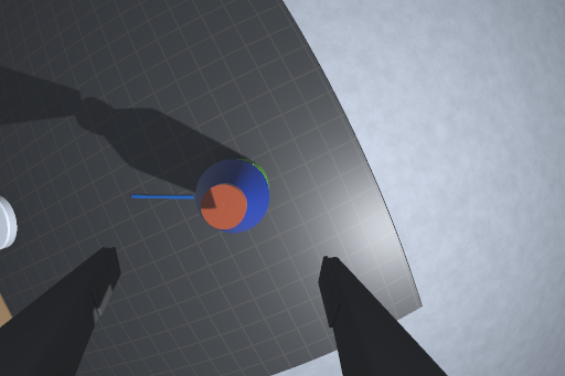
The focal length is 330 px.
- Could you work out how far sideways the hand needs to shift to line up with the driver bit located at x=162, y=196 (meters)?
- 0.091 m to the left.
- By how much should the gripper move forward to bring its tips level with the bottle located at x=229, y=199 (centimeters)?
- About 6.9 cm.
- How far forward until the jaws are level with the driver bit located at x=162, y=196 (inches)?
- Around 9.6 in to go.
